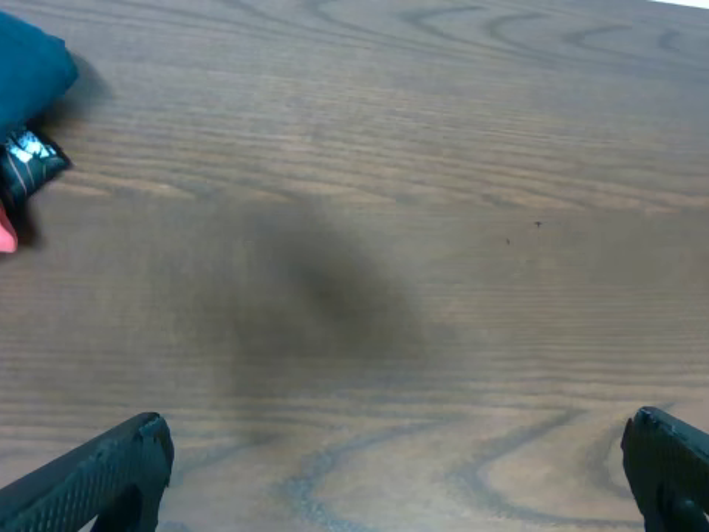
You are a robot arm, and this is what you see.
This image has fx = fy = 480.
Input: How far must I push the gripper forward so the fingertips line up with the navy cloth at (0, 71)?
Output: About 25.5 cm.
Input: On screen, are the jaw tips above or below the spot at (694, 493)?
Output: In the shot, the jaw tips are above the spot at (694, 493).
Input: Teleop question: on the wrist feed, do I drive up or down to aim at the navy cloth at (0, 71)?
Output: Up from the camera's view.
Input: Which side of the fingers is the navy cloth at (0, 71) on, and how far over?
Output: Roughly 25.4 cm left for the navy cloth at (0, 71).
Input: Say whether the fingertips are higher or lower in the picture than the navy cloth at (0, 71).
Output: The fingertips are lower in the picture.
